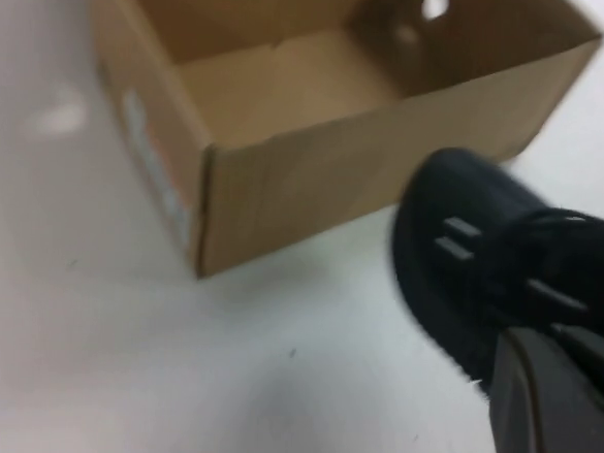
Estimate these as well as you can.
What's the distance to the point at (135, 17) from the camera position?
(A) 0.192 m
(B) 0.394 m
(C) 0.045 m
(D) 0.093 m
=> B
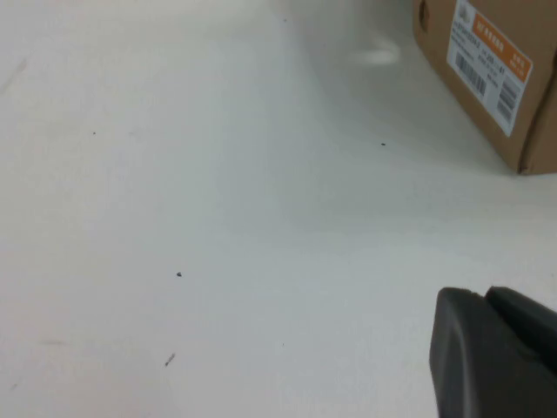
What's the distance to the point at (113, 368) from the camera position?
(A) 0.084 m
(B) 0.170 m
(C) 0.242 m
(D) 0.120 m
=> C
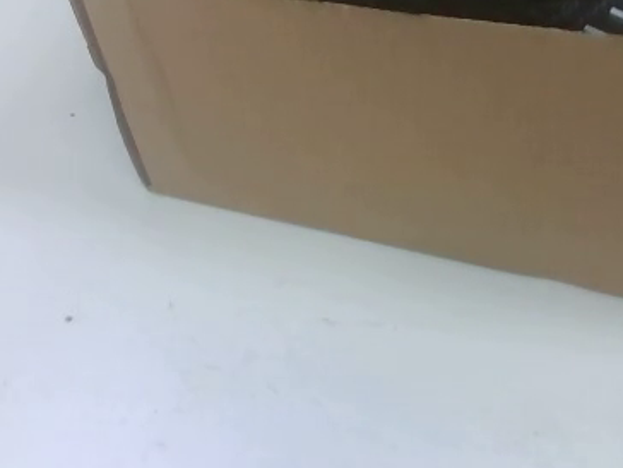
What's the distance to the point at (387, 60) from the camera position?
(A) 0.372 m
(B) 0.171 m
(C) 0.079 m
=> A
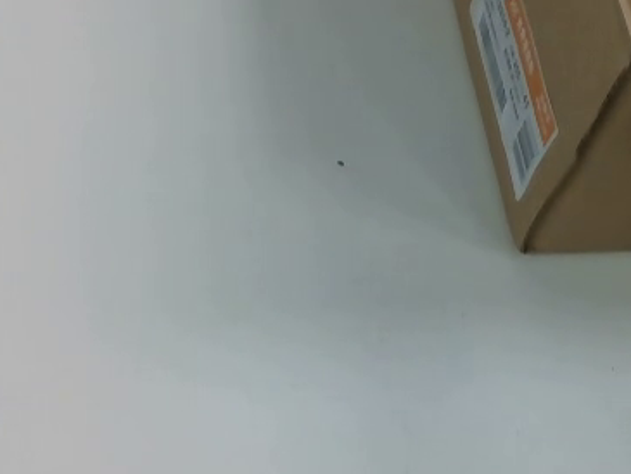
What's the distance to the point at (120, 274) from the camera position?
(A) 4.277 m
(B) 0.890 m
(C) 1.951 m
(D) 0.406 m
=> D
